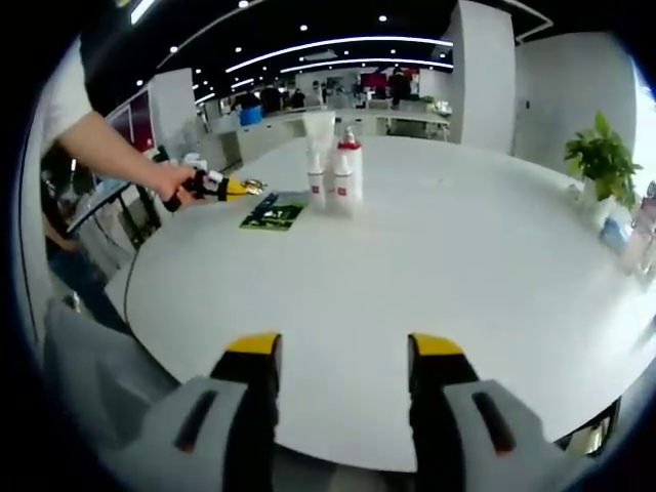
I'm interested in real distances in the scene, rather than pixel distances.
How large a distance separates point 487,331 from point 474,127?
8.649 ft

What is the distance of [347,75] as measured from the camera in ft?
14.240

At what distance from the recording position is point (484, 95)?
162.4 centimetres

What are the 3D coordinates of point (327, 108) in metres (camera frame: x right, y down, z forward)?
(-0.309, -2.741, 3.843)

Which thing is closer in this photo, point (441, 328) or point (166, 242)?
point (441, 328)

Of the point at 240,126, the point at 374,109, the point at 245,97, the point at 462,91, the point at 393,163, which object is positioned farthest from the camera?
the point at 245,97

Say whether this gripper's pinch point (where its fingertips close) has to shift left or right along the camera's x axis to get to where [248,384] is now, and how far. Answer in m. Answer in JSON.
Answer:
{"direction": "left", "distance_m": 0.046}

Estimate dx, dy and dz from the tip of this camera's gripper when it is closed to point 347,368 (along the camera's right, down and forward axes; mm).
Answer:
(-6, 70, 55)

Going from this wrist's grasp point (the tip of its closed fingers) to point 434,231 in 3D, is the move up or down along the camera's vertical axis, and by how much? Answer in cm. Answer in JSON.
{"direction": "up", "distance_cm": 7.1}

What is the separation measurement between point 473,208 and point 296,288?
0.393 meters

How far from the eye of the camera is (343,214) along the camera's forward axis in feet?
1.299

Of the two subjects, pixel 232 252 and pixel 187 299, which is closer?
pixel 187 299

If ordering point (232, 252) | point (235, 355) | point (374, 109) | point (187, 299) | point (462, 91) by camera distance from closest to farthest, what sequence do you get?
point (235, 355), point (187, 299), point (232, 252), point (462, 91), point (374, 109)

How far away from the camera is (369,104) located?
3122mm

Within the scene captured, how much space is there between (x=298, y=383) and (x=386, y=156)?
0.714m

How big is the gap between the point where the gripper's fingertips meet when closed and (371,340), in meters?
0.095

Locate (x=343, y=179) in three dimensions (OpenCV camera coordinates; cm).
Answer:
(0.3, -10.1, 35.0)

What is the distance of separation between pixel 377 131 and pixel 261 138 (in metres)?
1.535

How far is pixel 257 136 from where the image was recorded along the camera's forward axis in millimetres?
2524

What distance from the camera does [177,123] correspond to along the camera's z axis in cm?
283.2

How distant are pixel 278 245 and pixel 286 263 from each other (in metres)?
0.050

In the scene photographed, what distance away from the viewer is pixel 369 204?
428 mm

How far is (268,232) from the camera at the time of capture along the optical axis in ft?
1.226

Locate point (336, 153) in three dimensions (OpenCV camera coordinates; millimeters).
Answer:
(-10, -149, 345)

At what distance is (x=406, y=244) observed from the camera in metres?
0.324

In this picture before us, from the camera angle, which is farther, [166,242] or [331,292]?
[166,242]

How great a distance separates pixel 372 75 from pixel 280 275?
5128 millimetres
